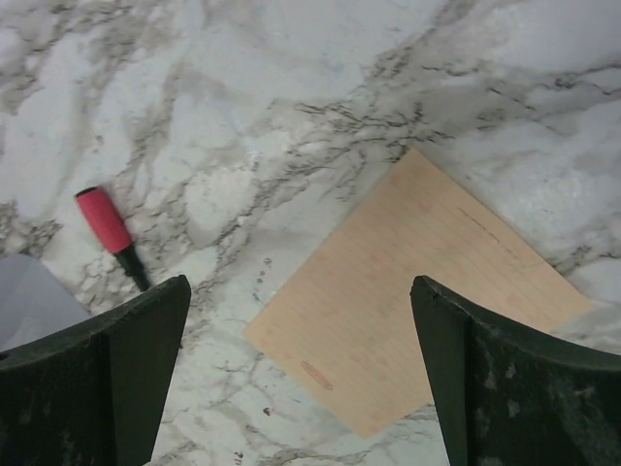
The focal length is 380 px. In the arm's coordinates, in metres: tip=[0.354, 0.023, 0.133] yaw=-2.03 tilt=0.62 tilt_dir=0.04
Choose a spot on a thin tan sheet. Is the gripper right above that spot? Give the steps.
Thin tan sheet: at (337, 327)
Where the gripper would land: (363, 209)
Offset right in the picture ≈ -0.019 m
Offset up in the picture ≈ -0.097 m
Picture right, in the arm's axes = (cos(yaw), sin(yaw)) = (cos(-2.03), sin(-2.03)) = (-0.443, -0.896)
Picture up, in the arm's axes = (-sin(yaw), cos(yaw)) = (0.896, -0.443)
Move = offset right × picture right + offset up × picture up = -0.019 × (-0.443, -0.896) + (-0.097) × (0.896, -0.443) = (-0.078, 0.060) m
Goal = tip + move = (0.354, 0.023) + (-0.078, 0.060) = (0.276, 0.083) m
Distance to move = √((-0.078)² + 0.060²) = 0.098 m
Lined up (within 0.02 m)? 0.098 ≥ 0.02, so no
